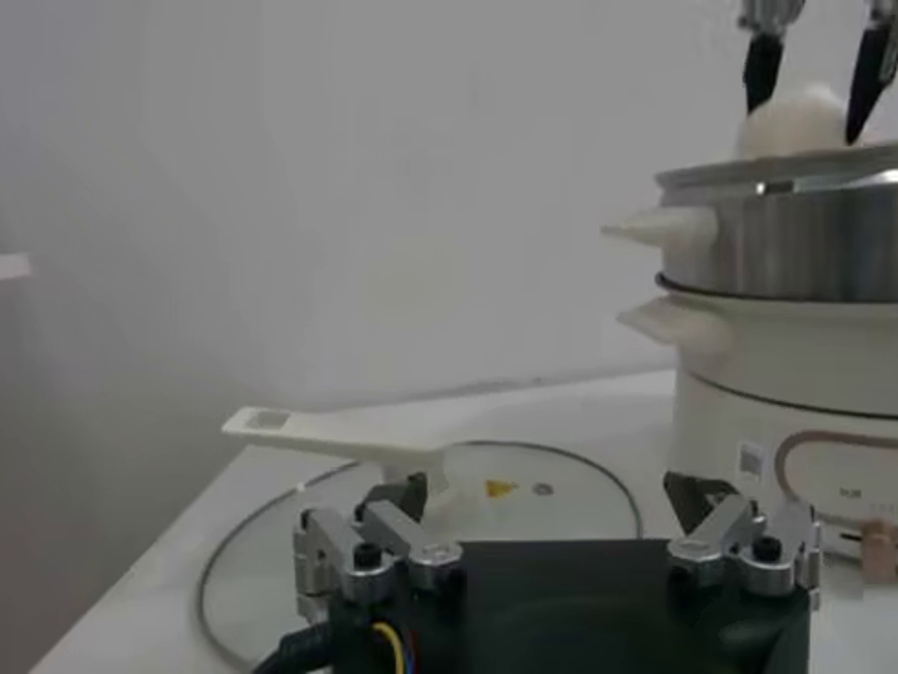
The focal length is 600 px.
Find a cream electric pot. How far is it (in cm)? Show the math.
Position in the image: (875, 310)
Opposite edges: (853, 149), (853, 554)
Apparent span = 554 - 149 = 405 px
Real span ≈ 20.0 cm
Depth = focal length × real span / apparent span = 600 × 20.0 / 405 = 29.6 cm
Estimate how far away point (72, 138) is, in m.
0.635
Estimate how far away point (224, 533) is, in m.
0.441
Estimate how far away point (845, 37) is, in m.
0.685
